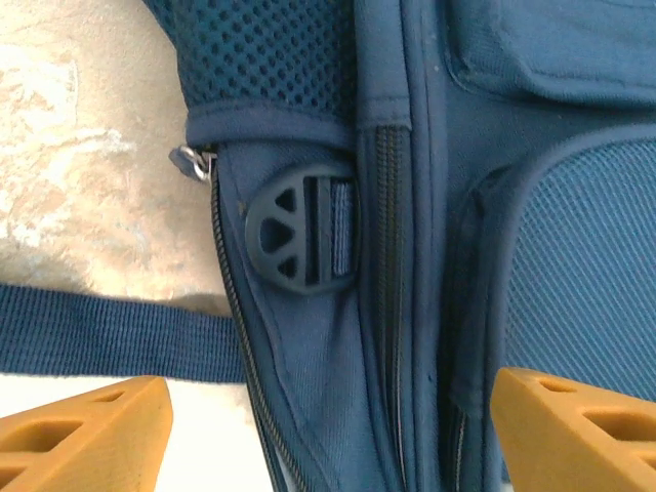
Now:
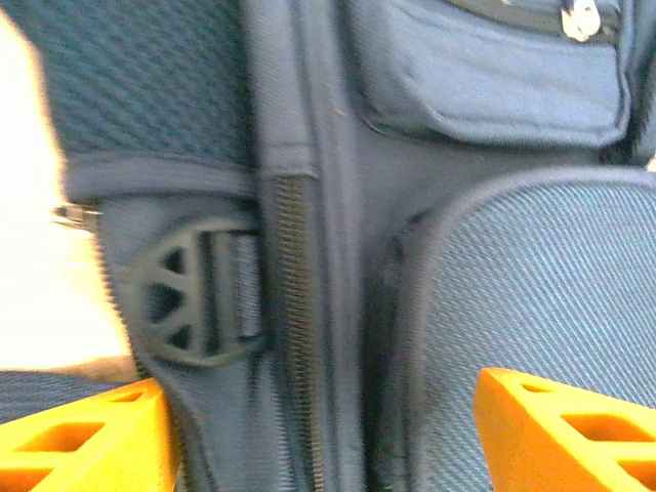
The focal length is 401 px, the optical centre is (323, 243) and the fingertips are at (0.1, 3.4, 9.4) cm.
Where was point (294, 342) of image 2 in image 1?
[383, 281]
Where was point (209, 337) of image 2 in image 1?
[309, 270]
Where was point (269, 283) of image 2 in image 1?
[361, 227]
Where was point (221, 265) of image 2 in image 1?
[323, 208]
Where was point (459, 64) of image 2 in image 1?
[555, 20]
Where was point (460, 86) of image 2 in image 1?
[554, 43]
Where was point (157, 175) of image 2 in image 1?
[271, 124]
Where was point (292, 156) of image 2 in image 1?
[391, 107]
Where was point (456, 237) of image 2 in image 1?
[542, 189]
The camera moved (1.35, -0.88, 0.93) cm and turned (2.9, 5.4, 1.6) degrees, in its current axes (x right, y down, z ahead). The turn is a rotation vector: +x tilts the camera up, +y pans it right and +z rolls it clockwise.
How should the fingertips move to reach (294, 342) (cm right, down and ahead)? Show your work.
Same point in image 1: (383, 281)
Lens distortion: small
Corrected for the turn = (383, 281) rotated by (-2.9, -5.4, -1.6) degrees = (346, 300)
Disparity in x = 346 − 294 = 52 px
Pixels from centre = 346 − 323 = 23 px
Depth = (focal length × move right − pixels from centre × move ahead) ÷ disparity = (401 × 1.35 − 23 × 0.93) ÷ 52 = (541.35 − 21.39) ÷ 52 = 519.96 ÷ 52 = 10.0 cm
Right of the camera = (x − centre x) × depth ÷ focal length = (294 − 323) × 10.0 ÷ 401 = -0.7 cm
Down from the camera = (y − centre y) × depth ÷ focal length = (342 − 243) × 10.0 ÷ 401 = 2.5 cm
Offset = (right, down, depth) − fingertips = (-0.7, 2.5, 10.0) − (0.1, 3.4, 9.4) = (-0.8, -0.9, 0.6) cm
Is that point where the fingertips would close? maybe
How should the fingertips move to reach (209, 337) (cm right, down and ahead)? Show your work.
Same point in image 1: (309, 270)
Lens distortion: small
Corrected for the turn = (309, 270) rotated by (-2.9, -5.4, -1.6) degrees = (272, 292)
Disparity in x = 272 − 209 = 63 px
Pixels from centre = 272 − 323 = -51 px
Depth = (focal length × move right − pixels from centre × move ahead) ÷ disparity = (401 × 1.35 − (-51) × 0.93) ÷ 63 = (541.35 − (-47.43)) ÷ 63 = 588.78 ÷ 63 = 9.3 cm
Right of the camera = (x − centre x) × depth ÷ focal length = (209 − 323) × 9.3 ÷ 401 = -2.6 cm
Down from the camera = (y − centre y) × depth ÷ focal length = (337 − 243) × 9.3 ÷ 401 = 2.2 cm
Offset = (right, down, depth) − fingertips = (-2.6, 2.2, 9.3) − (0.1, 3.4, 9.4) = (-2.7, -1.2, -0.1) cm
Is that point where the fingertips would close? maybe
